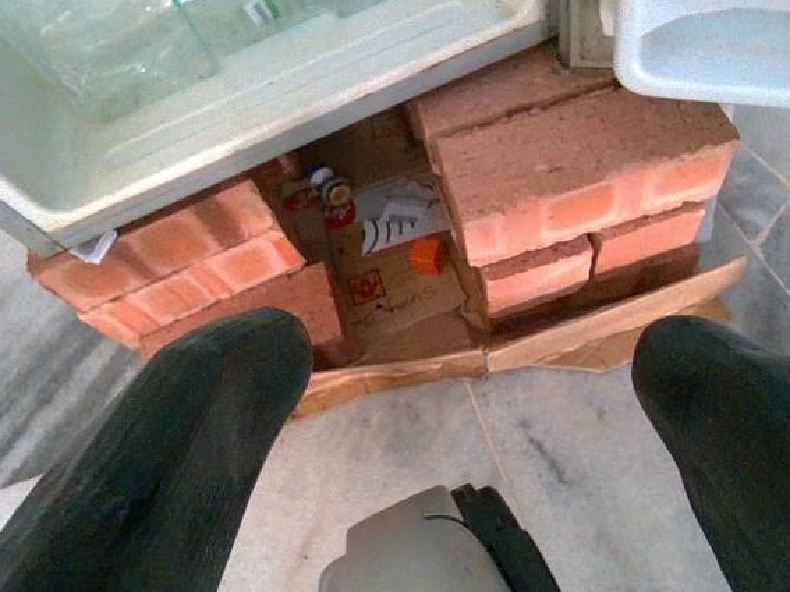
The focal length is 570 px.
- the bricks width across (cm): 10.0
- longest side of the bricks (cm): 20.0
